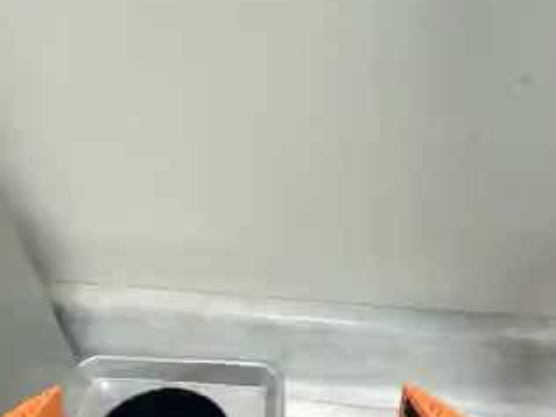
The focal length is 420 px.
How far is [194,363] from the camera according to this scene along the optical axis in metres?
0.433

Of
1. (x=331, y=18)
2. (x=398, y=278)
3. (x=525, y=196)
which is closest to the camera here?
(x=331, y=18)

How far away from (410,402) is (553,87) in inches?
9.97

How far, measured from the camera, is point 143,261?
1.392 feet

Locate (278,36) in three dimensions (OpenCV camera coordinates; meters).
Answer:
(-0.002, -0.115, 0.320)

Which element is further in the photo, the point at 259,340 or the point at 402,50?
the point at 259,340

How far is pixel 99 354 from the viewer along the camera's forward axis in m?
0.449

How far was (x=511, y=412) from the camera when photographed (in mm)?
413

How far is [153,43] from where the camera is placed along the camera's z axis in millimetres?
328

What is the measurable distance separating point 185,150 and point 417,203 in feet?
0.647

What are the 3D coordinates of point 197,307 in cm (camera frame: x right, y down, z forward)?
(-8.5, 10.3, 42.7)

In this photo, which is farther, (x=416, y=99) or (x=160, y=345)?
(x=160, y=345)

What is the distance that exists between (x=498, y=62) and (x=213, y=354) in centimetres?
35.1

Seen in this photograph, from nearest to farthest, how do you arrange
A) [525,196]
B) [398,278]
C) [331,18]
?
[331,18] < [525,196] < [398,278]

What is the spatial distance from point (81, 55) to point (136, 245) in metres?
0.172

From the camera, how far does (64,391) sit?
1.274 ft

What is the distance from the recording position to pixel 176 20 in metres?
0.320

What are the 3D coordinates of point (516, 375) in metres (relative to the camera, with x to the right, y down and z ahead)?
(0.230, 0.162, 0.408)

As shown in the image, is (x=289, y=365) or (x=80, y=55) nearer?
(x=80, y=55)

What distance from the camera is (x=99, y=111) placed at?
35.5 centimetres

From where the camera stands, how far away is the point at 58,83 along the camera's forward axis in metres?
0.347

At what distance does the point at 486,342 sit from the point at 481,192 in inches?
5.78

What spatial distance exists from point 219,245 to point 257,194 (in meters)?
0.068
